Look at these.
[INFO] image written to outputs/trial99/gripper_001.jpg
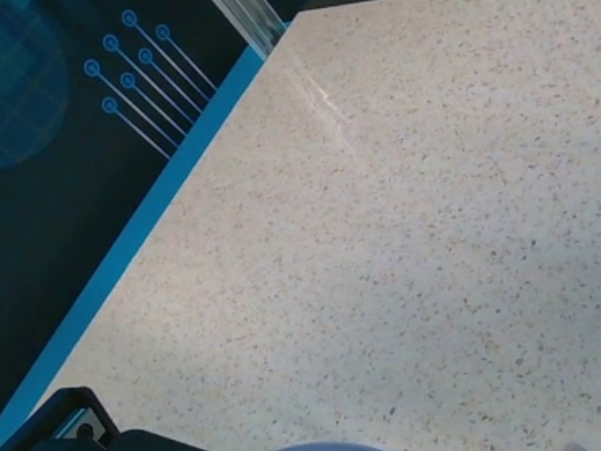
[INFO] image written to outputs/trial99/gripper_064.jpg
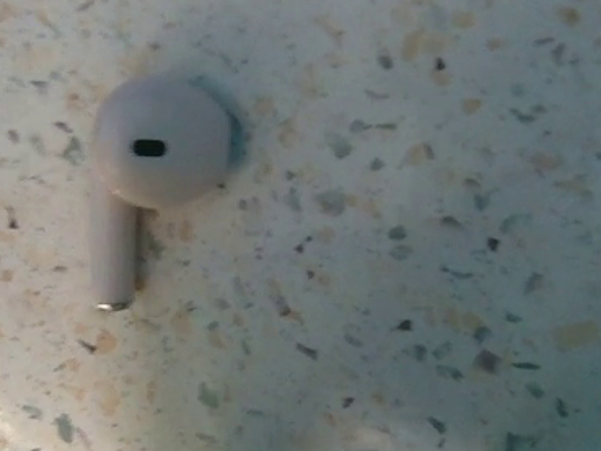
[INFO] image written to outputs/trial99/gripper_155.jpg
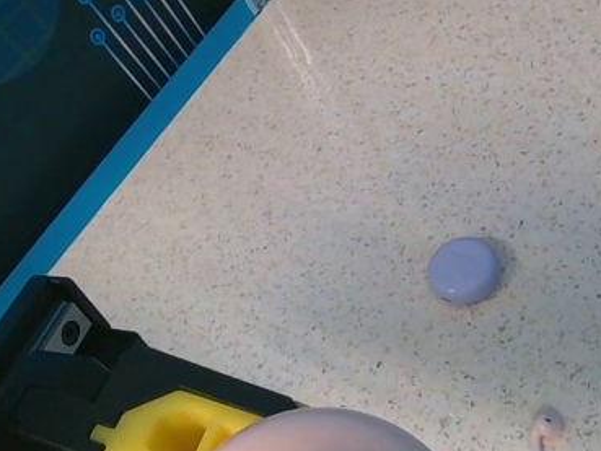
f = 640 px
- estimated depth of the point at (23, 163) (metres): 0.709
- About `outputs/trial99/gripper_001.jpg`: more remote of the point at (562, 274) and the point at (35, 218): point at (35, 218)
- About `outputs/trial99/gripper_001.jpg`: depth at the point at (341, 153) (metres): 0.588
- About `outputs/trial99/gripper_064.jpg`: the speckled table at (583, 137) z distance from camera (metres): 0.073
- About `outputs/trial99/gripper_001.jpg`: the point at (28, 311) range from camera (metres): 0.711
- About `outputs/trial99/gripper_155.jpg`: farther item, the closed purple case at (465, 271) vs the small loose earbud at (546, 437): closed purple case
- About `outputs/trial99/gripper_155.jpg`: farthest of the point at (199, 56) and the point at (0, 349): point at (199, 56)
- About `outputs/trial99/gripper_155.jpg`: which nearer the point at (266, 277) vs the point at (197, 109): point at (266, 277)
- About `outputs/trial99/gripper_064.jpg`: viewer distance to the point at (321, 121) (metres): 0.080
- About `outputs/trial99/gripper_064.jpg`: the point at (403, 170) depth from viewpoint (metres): 0.079
